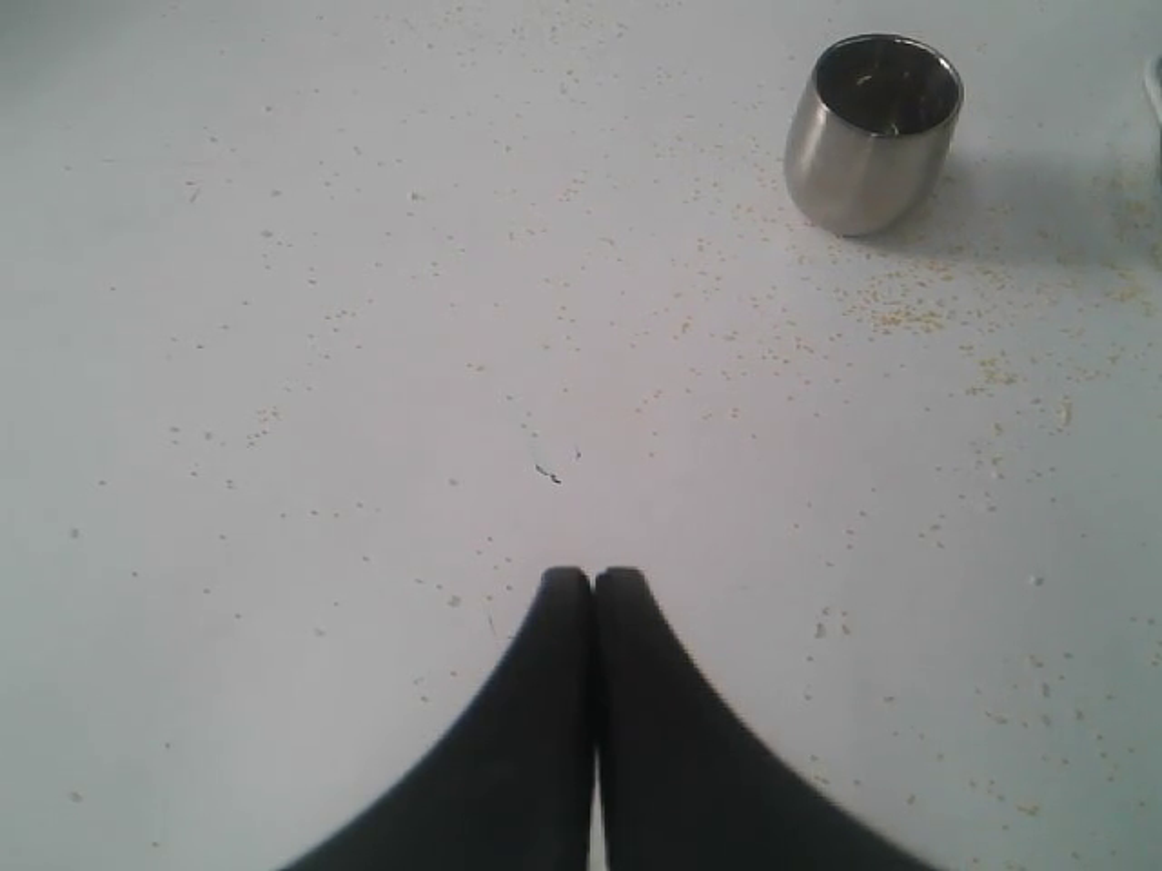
the small steel cup, width
6.9 centimeters
